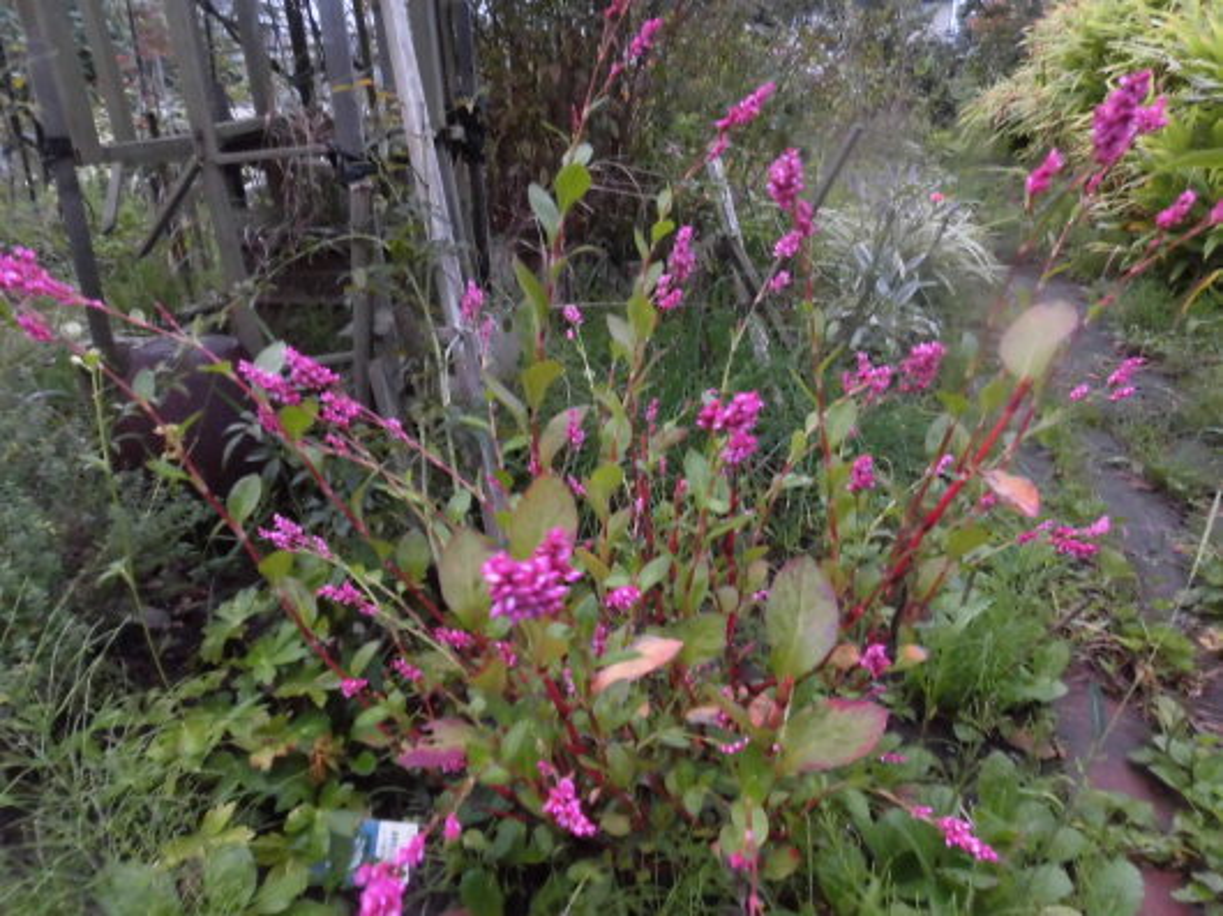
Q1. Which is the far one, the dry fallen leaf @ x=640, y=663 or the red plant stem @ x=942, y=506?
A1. red plant stem

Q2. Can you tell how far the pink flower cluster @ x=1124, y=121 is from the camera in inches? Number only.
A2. 27.5

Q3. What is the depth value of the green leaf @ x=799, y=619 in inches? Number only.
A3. 29.6

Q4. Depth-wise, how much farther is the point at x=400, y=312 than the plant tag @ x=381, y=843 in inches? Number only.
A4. 17.9

